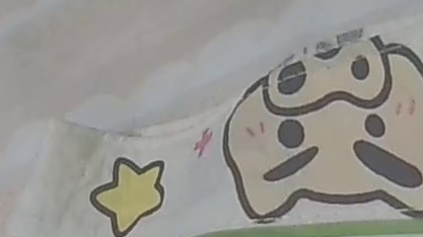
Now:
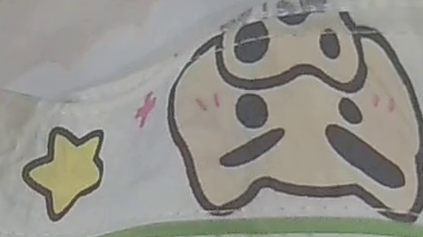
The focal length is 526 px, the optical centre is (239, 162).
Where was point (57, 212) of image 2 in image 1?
[121, 230]
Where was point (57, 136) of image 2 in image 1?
[121, 165]
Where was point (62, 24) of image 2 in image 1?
[116, 56]
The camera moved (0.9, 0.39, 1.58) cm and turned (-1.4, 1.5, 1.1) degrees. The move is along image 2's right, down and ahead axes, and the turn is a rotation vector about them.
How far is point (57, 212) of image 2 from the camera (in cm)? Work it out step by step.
In image 1: (121, 230)
Lens distortion: too large to triangulate
Depth by eye ≈ 11.8 cm
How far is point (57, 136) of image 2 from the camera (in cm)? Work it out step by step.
In image 1: (121, 165)
Lens distortion: too large to triangulate
Depth by eye ≈ 12.8 cm
